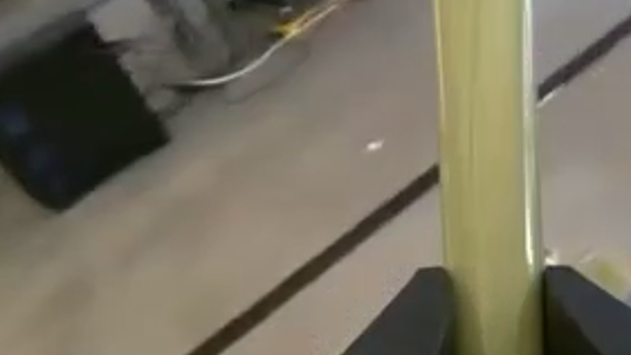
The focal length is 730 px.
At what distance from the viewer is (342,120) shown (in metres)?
2.477

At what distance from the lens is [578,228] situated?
1595 millimetres

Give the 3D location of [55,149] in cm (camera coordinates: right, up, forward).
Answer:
(-95.9, 10.6, 289.1)

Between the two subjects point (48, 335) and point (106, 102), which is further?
point (106, 102)

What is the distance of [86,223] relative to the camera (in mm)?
2766

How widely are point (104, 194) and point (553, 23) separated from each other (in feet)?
5.789

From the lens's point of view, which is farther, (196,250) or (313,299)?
(196,250)

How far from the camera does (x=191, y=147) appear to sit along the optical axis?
9.355ft

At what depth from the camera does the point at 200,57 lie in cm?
343.2

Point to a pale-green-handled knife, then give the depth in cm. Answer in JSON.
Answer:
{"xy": [483, 165], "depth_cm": 10.0}

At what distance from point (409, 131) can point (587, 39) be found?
625 mm

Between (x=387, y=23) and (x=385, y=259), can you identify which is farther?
(x=387, y=23)

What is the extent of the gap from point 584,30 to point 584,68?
9.01 inches

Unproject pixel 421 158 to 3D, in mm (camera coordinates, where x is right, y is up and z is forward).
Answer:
(310, 55, 2091)

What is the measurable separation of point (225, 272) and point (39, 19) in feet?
4.512

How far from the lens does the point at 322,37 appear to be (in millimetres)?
3107

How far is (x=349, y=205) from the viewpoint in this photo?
208.0 centimetres

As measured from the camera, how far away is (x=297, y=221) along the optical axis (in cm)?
214.5
